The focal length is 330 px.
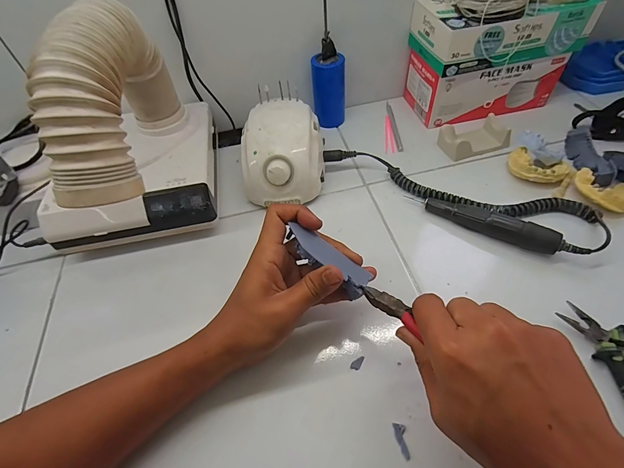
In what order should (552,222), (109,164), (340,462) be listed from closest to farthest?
1. (109,164)
2. (340,462)
3. (552,222)

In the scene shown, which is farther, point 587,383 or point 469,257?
point 469,257

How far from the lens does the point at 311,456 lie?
28.9 centimetres

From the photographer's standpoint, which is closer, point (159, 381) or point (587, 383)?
point (587, 383)

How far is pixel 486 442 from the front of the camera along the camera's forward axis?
192 mm

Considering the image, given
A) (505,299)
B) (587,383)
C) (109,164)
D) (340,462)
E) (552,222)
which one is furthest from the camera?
(552,222)

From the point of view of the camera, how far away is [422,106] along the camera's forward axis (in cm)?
52.0

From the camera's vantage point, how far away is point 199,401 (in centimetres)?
29.7

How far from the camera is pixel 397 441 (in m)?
0.277

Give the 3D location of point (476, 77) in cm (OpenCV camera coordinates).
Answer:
(23.0, -21.9, 46.7)

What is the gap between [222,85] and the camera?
1.538 feet

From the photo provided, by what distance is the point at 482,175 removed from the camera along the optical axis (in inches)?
17.85

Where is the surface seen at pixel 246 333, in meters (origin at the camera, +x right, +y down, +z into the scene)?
(-0.054, 0.081, 0.274)

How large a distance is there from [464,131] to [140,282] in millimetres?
504

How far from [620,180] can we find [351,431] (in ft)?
1.471

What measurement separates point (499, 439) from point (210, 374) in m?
0.214

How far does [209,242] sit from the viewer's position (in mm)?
428

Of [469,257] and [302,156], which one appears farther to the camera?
[302,156]

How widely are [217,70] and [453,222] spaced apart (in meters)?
0.369

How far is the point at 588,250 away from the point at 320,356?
11.66 inches

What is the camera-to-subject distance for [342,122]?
1.814 feet

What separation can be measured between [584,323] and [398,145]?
31.3 centimetres

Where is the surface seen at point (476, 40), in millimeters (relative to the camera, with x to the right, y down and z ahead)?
(206, -242, 418)
